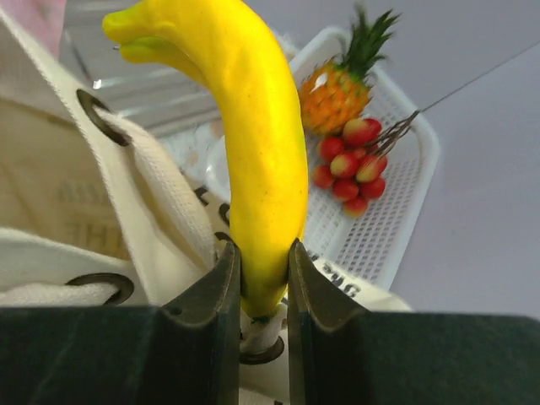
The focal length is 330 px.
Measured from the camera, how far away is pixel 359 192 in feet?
1.608

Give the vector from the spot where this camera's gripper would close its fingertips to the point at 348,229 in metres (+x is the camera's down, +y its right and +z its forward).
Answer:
(0.018, 0.122, 0.365)

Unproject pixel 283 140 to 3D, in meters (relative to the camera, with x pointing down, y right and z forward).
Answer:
(-0.024, 0.005, 0.121)

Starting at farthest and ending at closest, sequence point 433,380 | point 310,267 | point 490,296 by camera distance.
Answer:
point 490,296 → point 310,267 → point 433,380

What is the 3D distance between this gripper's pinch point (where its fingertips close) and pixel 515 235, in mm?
341

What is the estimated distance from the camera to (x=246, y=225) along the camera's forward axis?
0.125 meters

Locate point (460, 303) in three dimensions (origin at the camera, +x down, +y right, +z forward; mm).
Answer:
(110, 215, 371)

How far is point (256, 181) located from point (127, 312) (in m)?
0.090

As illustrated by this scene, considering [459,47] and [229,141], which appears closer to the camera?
[229,141]

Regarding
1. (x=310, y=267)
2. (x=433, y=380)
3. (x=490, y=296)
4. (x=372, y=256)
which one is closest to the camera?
(x=433, y=380)

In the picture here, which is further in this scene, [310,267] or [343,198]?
[343,198]

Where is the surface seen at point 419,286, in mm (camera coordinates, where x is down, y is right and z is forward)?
(104, 195, 429)

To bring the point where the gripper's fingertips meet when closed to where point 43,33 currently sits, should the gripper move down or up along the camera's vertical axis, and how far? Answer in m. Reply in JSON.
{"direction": "up", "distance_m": 0.173}

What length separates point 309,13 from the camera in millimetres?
558

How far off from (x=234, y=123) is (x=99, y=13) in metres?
0.432

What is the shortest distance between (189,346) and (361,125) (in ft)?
1.503

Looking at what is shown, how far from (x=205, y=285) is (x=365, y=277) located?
369mm

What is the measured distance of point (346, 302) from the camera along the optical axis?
8.1 cm

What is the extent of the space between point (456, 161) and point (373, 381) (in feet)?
1.777

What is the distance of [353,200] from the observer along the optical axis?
494mm

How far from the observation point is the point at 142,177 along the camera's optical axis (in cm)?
16.1

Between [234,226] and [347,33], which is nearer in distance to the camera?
[234,226]

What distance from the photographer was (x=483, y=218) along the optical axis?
1.322ft

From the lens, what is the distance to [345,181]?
1.555ft

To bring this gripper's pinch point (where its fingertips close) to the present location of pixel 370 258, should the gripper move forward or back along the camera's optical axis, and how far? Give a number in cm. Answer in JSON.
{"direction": "forward", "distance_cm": 29.5}

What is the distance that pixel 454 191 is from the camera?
463 millimetres

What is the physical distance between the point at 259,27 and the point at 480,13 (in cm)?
51.3
